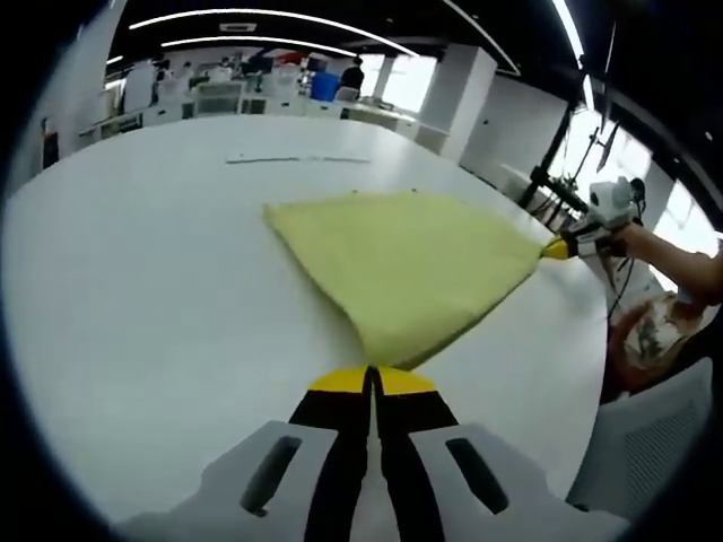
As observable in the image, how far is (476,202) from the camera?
474mm

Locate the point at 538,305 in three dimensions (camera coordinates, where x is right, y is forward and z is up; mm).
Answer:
(208, 246, -50)

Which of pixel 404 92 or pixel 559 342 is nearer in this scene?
pixel 559 342

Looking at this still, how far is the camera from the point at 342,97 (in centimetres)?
319.5

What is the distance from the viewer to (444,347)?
165 mm

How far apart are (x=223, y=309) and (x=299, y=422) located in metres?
0.11

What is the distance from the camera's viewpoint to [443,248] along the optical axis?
265mm

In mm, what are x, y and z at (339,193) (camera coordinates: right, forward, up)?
(-44, 312, 97)

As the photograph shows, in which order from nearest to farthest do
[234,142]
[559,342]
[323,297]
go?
[323,297], [559,342], [234,142]

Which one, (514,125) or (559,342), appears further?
(514,125)

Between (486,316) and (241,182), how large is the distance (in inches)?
12.95

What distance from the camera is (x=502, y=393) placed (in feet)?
0.47

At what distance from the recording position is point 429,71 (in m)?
3.94

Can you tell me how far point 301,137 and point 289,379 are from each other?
56.7cm

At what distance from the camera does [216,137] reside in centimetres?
40.9

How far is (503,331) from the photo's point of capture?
7.64 inches

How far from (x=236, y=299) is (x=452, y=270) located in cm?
20.1

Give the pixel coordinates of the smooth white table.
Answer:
(136, 295)
